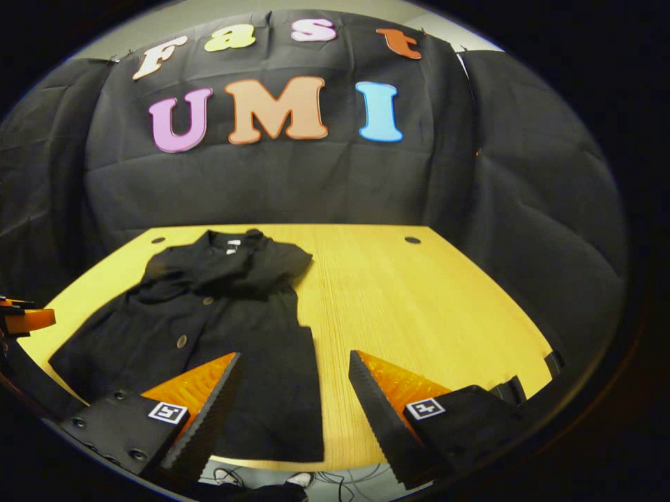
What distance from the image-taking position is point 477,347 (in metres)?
0.28

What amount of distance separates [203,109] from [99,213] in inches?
30.27

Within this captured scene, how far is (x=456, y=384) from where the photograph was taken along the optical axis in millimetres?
220

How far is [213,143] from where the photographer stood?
68.2 cm

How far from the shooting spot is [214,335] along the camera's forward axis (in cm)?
26.6

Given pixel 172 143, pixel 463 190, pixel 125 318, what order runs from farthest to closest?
1. pixel 463 190
2. pixel 172 143
3. pixel 125 318

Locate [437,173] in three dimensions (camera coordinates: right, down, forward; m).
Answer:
(0.430, -0.363, 0.833)

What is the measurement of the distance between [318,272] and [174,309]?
0.980 ft

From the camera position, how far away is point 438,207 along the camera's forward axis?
2.959 feet

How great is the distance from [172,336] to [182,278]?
16.3 cm

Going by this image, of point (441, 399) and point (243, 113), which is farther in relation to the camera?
point (243, 113)

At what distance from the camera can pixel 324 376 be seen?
23.5 centimetres

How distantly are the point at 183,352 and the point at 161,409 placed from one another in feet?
0.75

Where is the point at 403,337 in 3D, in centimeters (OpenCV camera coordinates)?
(10.7, 14.0, 30.9)

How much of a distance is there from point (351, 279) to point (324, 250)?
162 mm

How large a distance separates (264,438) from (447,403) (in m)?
0.18

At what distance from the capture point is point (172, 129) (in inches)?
24.11

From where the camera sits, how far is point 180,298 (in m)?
0.33

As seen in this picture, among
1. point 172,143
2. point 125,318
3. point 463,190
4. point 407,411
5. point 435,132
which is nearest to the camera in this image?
point 407,411

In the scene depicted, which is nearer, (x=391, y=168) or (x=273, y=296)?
(x=273, y=296)

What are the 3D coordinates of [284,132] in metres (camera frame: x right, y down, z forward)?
(-0.155, -0.489, 0.718)

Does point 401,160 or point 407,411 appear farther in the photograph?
point 401,160

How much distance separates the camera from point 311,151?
76.2cm
